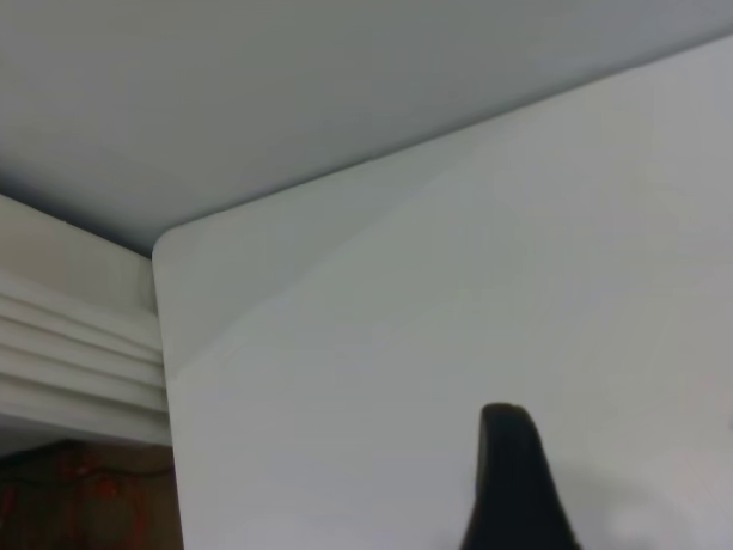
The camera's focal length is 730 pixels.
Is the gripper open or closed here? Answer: Can't tell, only one dark finger-like tip is visible at the bottom edge.
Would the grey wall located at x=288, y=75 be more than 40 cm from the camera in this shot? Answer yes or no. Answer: Yes.
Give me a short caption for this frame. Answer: White table corner against a wall
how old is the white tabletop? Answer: Can't tell from the photo
